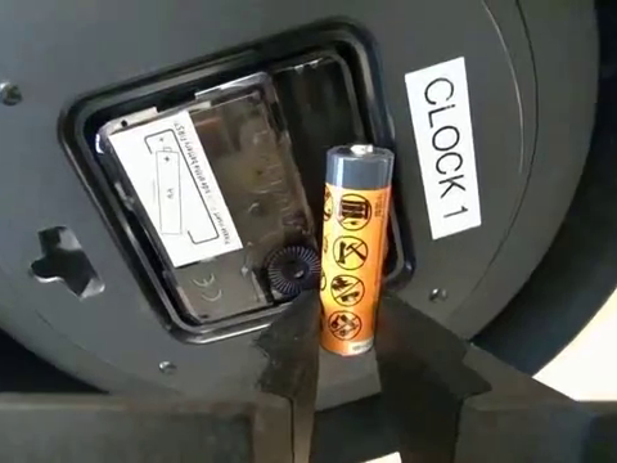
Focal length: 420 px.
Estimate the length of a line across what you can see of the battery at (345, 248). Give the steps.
Physical size ≈ 1.3 cm
Opposite edges: (322, 247), (384, 252)
Size in the image = √((384 − 322)² + (252 − 247)²) = 62 px
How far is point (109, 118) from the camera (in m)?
0.084
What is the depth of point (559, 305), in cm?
12.4
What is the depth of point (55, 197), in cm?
9.0
